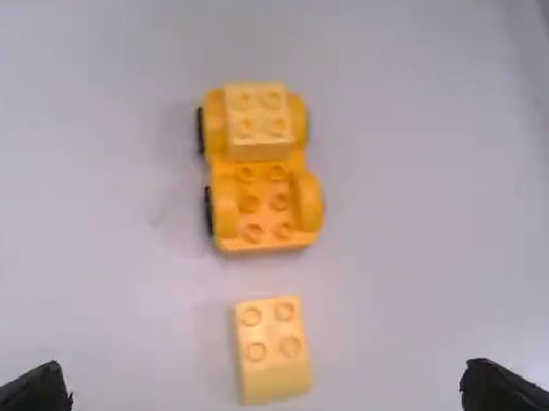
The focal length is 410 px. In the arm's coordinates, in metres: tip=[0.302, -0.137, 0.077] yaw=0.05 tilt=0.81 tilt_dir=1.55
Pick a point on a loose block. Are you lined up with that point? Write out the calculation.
Loose block: pixel (272, 351)
Spot straight below the gripper: (251, 383)
Gap right in the picture ≈ 0.011 m
Gap up in the picture ≈ 0.013 m
Picture right, in the arm's axes = (cos(yaw), sin(yaw)) = (cos(0.05), sin(0.05)) = (0.999, 0.050)
Picture up, in the arm's axes = (-sin(yaw), cos(yaw)) = (-0.050, 0.999)
Move = gap right × picture right + gap up × picture up = 0.011 × (0.999, 0.050) + 0.013 × (-0.050, 0.999) = (0.010, 0.014) m
New position = tip + move = (0.302, -0.137) + (0.010, 0.014) = (0.312, -0.123) m
Distance to move = √(0.010² + 0.014²) = 0.017 m
Lined up (within 0.02 m)? 0.017 < 0.02, so yes
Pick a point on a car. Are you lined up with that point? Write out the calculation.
Car: pixel (263, 205)
Spot straight below the gripper: (251, 383)
Gap right in the picture ≈ 0.006 m
Gap up in the picture ≈ 0.087 m
Picture right, in the arm's axes = (cos(yaw), sin(yaw)) = (cos(0.05), sin(0.05)) = (0.999, 0.050)
Picture up, in the arm's axes = (-sin(yaw), cos(yaw)) = (-0.050, 0.999)
Move = gap right × picture right + gap up × picture up = 0.006 × (0.999, 0.050) + 0.087 × (-0.050, 0.999) = (0.002, 0.087) m
New position = tip + move = (0.302, -0.137) + (0.002, 0.087) = (0.304, -0.050) m
Distance to move = √(0.002² + 0.087²) = 0.087 m
Lined up (within 0.02 m)? 0.087 ≥ 0.02, so no
